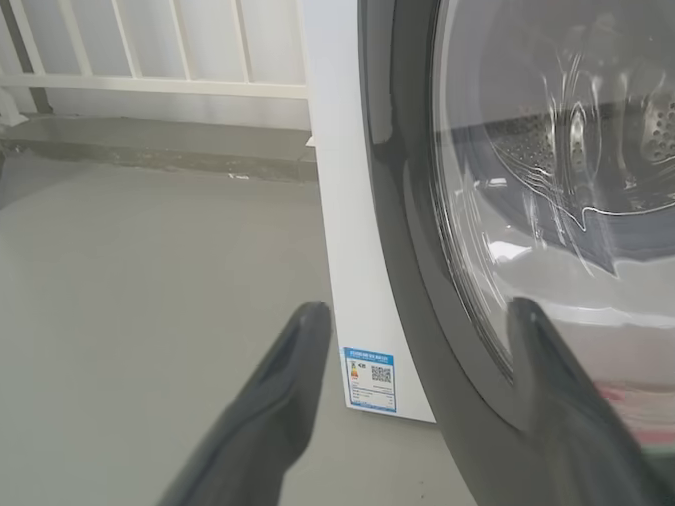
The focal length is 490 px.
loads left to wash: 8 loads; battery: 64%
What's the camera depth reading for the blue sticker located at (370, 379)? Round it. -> 65cm
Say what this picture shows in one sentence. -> A gripper's two dark fingers are in front of a white front-loading washing machine with a round, grey-rimmed door.
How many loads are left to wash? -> 8 loads
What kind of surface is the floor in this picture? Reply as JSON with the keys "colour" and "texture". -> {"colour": "grey", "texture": "smooth"}
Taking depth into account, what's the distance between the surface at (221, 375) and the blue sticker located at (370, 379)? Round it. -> 23cm
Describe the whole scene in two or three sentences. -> A white washing machine with a round see-through door fills the right side of the view, and a metal drum with holes can be seen through it. To the left is a plain grey floor, with a raised ledge and white railings at the back. Two blurry dark gripper fingers reach in from the bottom.
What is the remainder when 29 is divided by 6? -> It is 5
